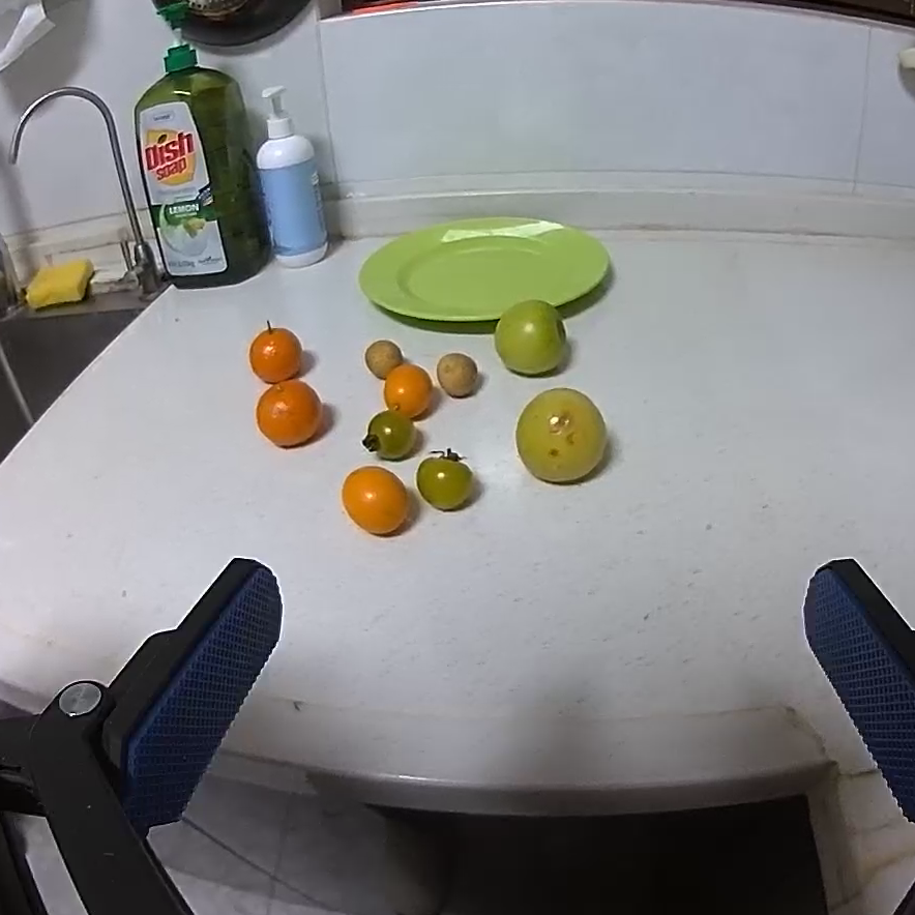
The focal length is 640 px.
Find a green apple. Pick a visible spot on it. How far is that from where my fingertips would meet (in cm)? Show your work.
Where the fingertips would meet: at (548, 547), depth ~ 12.9 cm
Green apple: at (530, 337), depth ~ 41.5 cm
Forward = object depth - fingertip depth = 41.5 - 12.9 = 28.6 cm
Right of the fingertips ~ -0.9 cm
Down from the fingertips ~ -5.9 cm
Distance = sqrt(forward**2 + right**2 + down**2) = sqrt(28.6**2 + (-0.9)**2 + (-5.9)**2) = 29.2 cm
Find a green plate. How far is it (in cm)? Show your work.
Position in the image: (485, 277)
Edge pixels: (359, 279), (608, 260)
Size in pixels = sqrt((608 - 359)**2 + (279 - 260)**2) = 250 px
Actual size ~ 22.0 cm
Distance from the camera = focal length * actual size / size in pixels = 640 * 22.0 / 250 = 56.3 cm
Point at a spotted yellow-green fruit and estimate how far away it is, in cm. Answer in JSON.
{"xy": [561, 436], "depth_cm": 32.3}
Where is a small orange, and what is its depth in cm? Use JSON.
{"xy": [408, 389], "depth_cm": 38.7}
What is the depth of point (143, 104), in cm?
48.8
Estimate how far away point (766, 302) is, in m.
0.524
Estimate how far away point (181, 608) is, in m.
0.268
